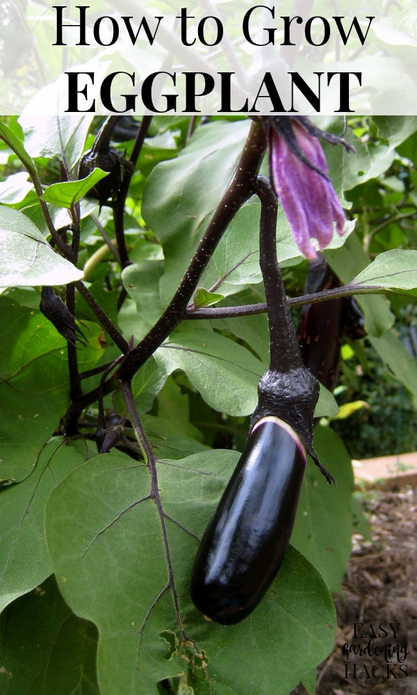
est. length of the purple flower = 0.036 meters
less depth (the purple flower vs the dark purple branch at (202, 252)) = the purple flower
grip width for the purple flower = 0.023 meters
